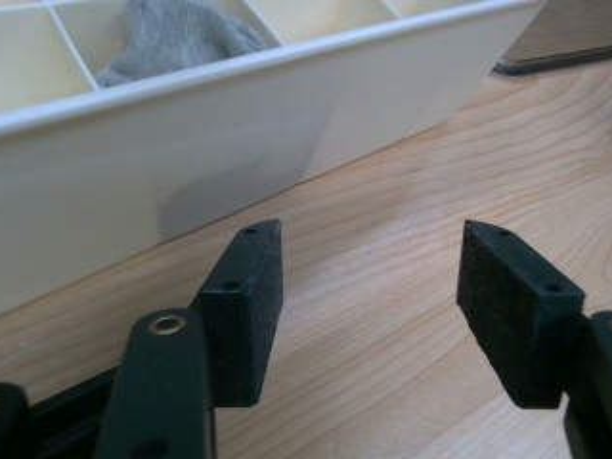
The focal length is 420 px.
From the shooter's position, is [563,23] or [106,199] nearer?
[106,199]

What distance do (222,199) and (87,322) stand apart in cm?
5.6

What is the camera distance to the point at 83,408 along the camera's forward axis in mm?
65

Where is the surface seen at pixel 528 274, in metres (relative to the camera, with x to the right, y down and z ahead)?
(0.041, 0.008, 0.073)

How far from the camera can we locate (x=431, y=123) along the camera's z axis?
0.646ft

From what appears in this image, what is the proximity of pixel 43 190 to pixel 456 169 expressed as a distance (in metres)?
0.169

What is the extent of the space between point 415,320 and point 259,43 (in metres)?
0.113

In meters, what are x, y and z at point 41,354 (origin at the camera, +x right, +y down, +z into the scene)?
(-0.076, 0.036, 0.125)

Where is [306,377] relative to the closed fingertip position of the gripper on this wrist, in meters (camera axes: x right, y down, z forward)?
(-0.017, 0.041, 0.024)

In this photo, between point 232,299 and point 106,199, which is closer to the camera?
point 232,299

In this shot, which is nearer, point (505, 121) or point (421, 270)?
point (421, 270)

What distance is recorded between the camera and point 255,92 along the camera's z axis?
10.0 cm

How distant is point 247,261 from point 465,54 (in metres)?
0.120

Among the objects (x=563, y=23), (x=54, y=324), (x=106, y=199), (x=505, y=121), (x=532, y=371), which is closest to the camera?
(x=532, y=371)

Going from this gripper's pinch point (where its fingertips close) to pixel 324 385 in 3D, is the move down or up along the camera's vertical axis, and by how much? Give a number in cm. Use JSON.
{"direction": "down", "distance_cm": 4.4}

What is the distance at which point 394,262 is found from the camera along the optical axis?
6.52 inches

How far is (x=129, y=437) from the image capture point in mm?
49

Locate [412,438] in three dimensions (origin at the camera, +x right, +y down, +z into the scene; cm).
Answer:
(3.5, 6.9, 13.4)

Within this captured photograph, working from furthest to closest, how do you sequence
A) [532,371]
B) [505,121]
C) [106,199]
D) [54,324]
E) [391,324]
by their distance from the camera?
[505,121] → [391,324] → [54,324] → [106,199] → [532,371]

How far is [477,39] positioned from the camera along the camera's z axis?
5.65 inches

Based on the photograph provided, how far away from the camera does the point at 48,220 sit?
10.1 centimetres

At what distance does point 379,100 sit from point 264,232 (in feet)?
0.241

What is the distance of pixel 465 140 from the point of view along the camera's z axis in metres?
0.210

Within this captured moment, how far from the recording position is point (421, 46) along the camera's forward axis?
0.414ft

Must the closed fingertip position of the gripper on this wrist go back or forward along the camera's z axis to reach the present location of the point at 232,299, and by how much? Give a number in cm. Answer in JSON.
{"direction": "back", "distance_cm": 4.0}

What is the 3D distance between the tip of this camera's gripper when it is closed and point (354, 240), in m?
0.054
